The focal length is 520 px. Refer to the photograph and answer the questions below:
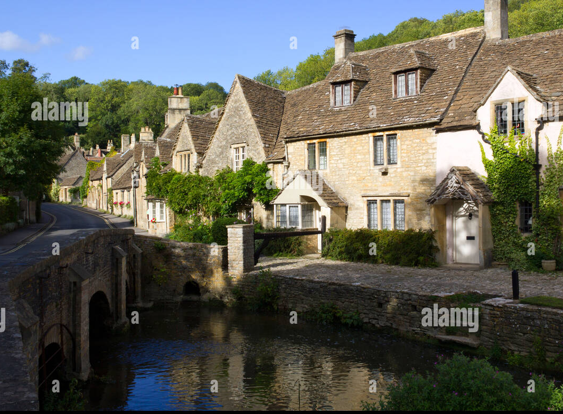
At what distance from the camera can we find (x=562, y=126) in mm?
18712

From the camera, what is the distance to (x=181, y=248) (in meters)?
24.6

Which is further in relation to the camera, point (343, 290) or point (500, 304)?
point (343, 290)

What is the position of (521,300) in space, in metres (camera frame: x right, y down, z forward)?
(6.44, 2.52, 13.80)

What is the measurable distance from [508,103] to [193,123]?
21.9 meters

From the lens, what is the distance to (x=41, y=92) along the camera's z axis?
4012cm

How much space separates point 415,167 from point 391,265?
453 centimetres

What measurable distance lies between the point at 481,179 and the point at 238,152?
15.5 meters

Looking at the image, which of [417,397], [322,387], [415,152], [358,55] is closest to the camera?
[417,397]

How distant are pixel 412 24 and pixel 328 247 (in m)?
63.9

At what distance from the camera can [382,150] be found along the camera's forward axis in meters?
24.4

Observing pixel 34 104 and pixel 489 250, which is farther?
pixel 34 104

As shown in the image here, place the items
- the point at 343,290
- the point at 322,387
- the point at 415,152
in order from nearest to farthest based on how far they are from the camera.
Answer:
the point at 322,387 → the point at 343,290 → the point at 415,152

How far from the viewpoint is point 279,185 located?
2934cm

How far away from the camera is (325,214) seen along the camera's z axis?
25.7 metres

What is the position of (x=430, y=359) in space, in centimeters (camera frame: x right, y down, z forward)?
(410, 420, 1421)

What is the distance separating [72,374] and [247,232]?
34.4 feet

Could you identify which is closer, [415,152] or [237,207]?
[415,152]

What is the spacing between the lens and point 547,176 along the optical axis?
1895 centimetres

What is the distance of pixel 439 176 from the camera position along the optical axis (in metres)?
22.2

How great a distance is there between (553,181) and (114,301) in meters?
17.4

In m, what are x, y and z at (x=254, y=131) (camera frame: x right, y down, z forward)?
(-1.59, -4.46, 30.52)

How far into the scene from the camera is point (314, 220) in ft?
88.9
